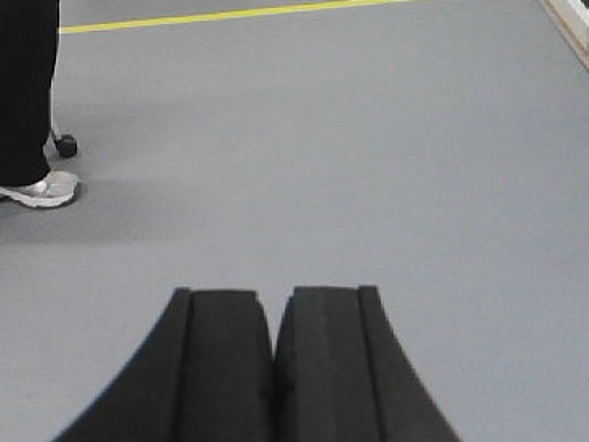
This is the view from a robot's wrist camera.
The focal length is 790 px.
What's the camera's distance to point column 365, row 92 (meters)? Format: JSON
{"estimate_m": 2.02}
does point column 50, row 173 exceed 3 m in distance from the camera
Format: JSON
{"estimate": false}
Please estimate how far point column 50, row 173 lies from point column 60, row 154. Use meters. Format: JSON
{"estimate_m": 0.15}
